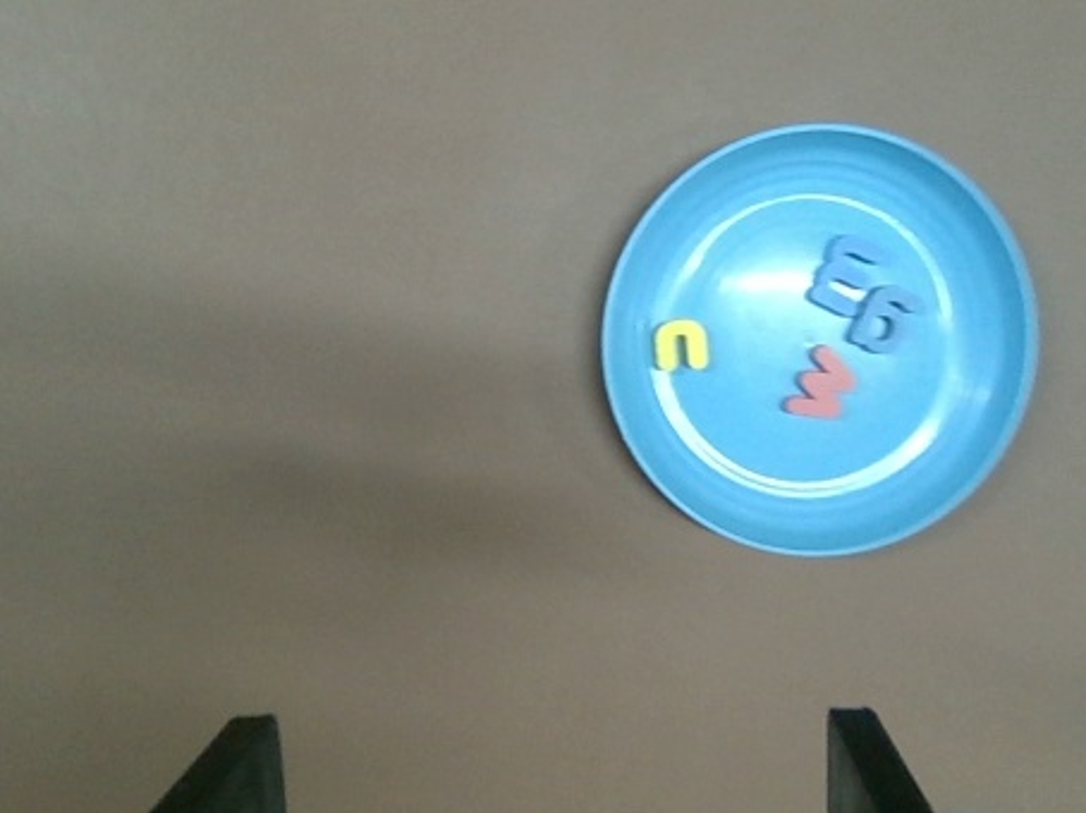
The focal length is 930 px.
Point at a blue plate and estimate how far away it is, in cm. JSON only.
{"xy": [821, 316], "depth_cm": 43.6}
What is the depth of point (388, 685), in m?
0.456
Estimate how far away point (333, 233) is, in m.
0.434
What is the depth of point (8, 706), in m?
0.455
